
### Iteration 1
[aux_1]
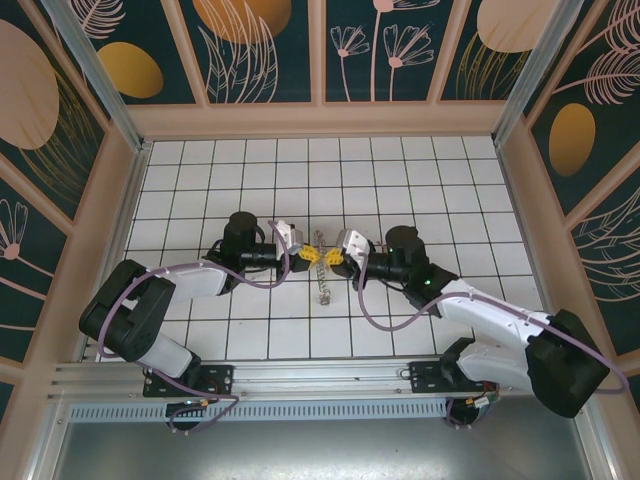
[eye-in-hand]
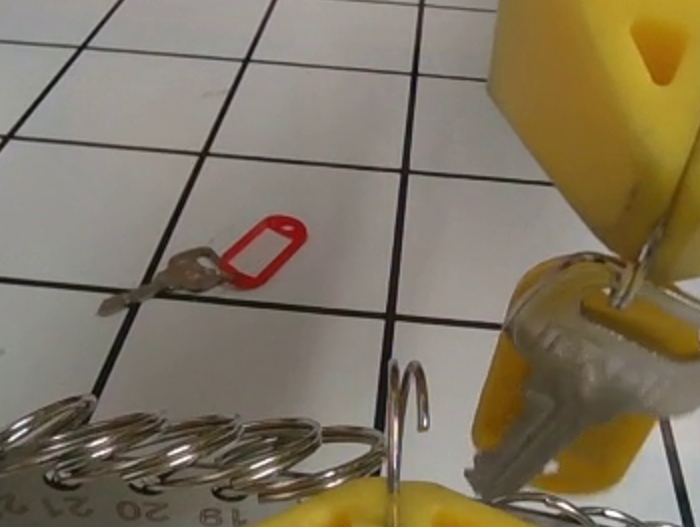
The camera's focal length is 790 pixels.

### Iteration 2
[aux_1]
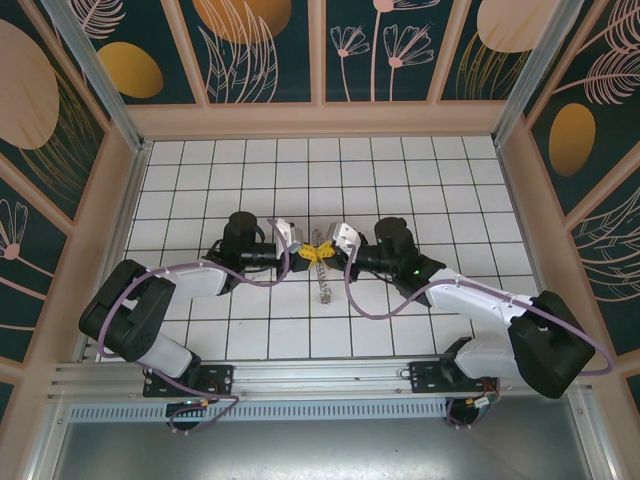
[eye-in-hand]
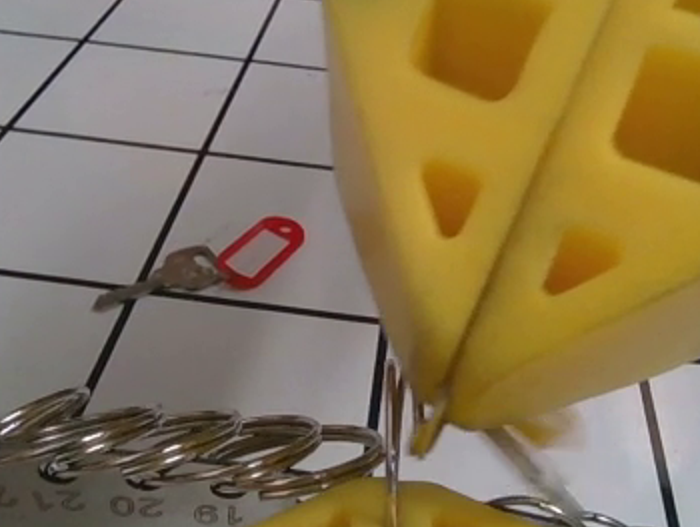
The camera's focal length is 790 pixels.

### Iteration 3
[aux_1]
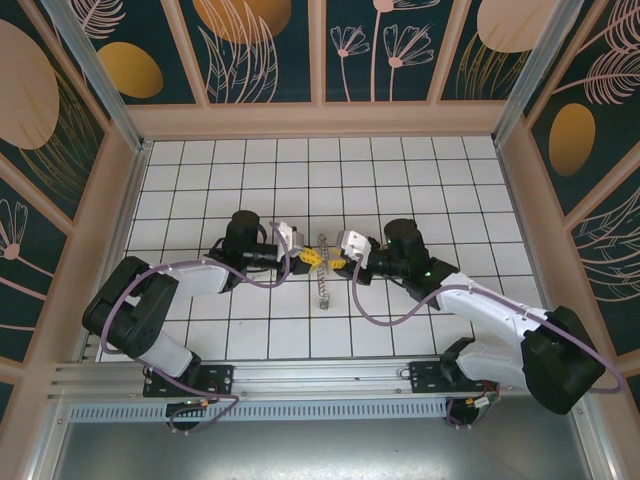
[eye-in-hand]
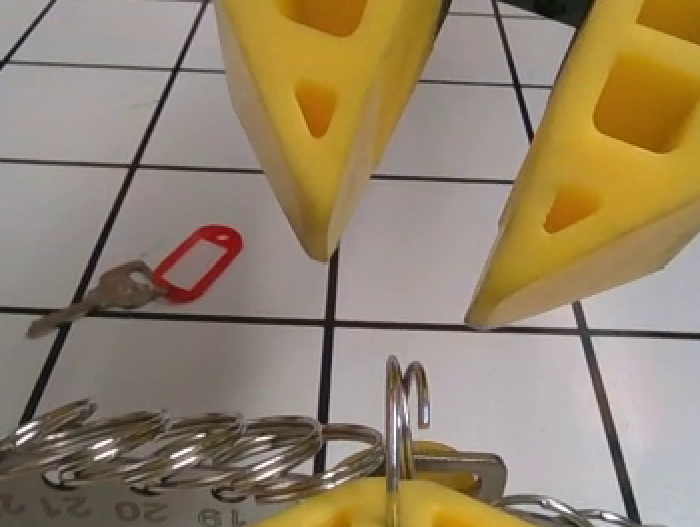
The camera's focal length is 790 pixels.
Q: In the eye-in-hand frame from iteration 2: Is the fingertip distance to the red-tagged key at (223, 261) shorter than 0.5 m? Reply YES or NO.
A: YES
